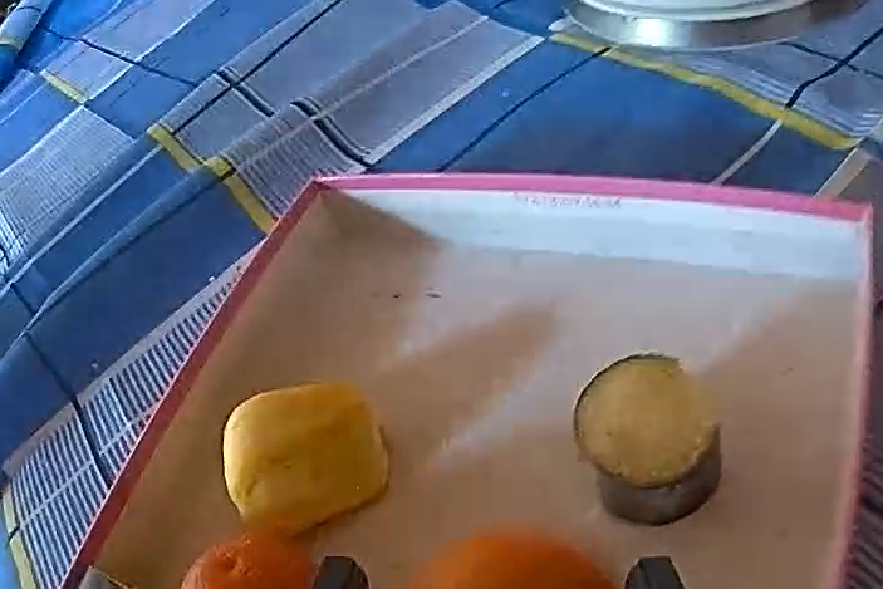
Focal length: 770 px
width of the small yellow fruit at pixel (305, 455) in scene: 0.045 meters
depth of the small yellow fruit at pixel (305, 455): 0.198 meters
